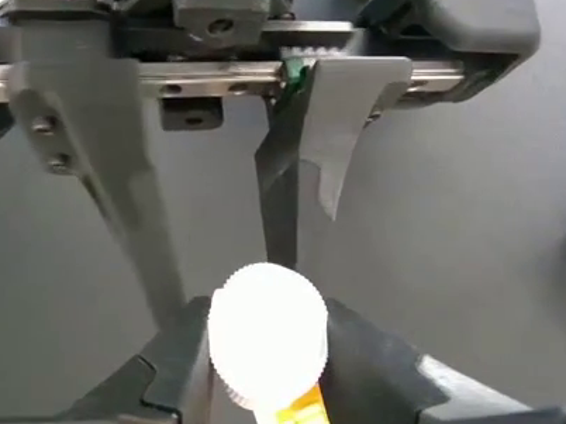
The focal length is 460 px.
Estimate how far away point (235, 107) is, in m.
0.416
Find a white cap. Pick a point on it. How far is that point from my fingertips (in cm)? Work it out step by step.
Where the fingertips would meet: at (276, 324), depth ≈ 10.9 cm
White cap: at (266, 324), depth ≈ 9.0 cm
Forward = object depth − fingertip depth = 9.0 − 10.9 = -1.9 cm
Right of the fingertips ≈ -0.4 cm
Down from the fingertips ≈ -0.3 cm
Distance = √(forward² + right² + down²) = √((-1.9)² + (-0.4)² + (-0.3)²) = 2.0 cm
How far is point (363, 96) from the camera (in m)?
0.118
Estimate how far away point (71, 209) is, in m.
0.425
